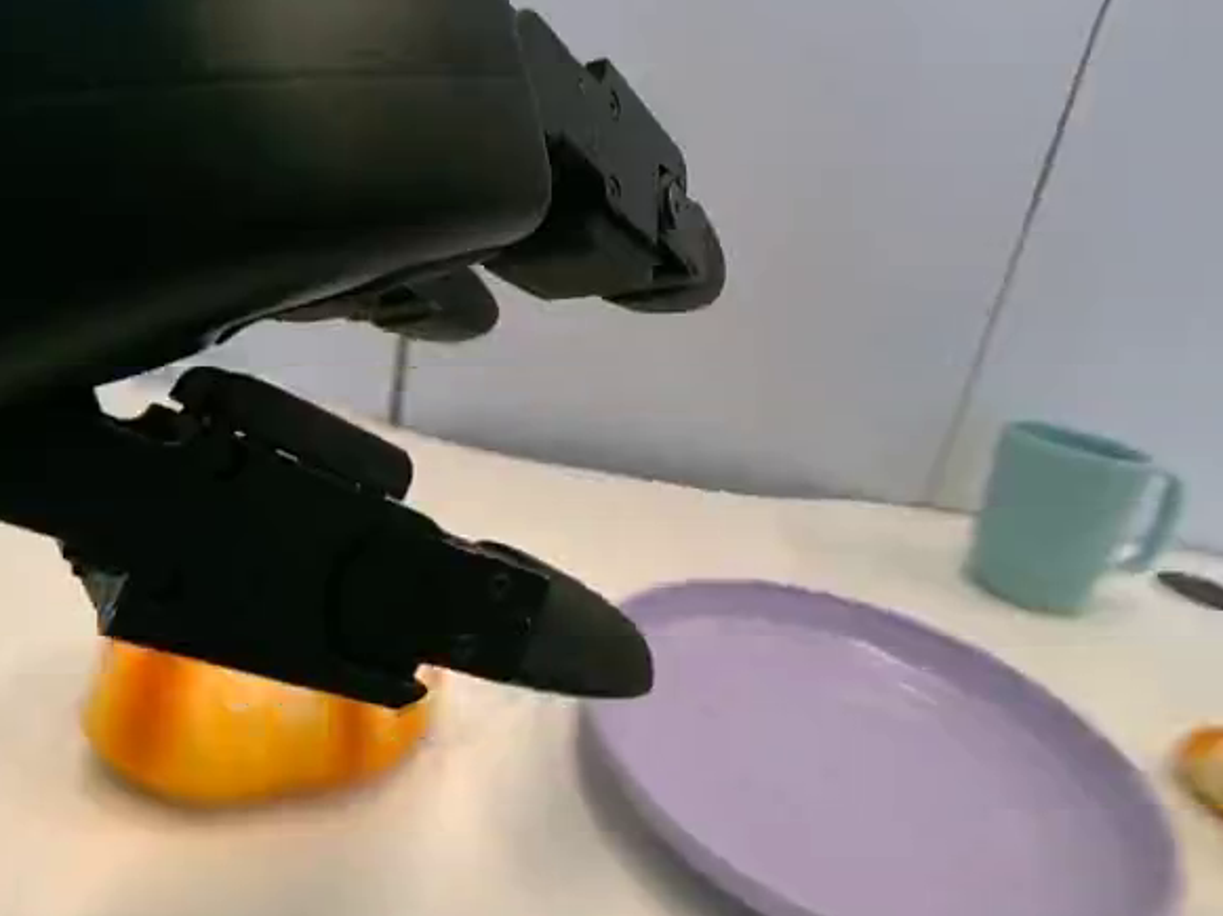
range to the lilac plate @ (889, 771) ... 0.298 m
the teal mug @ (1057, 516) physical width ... 0.112 m
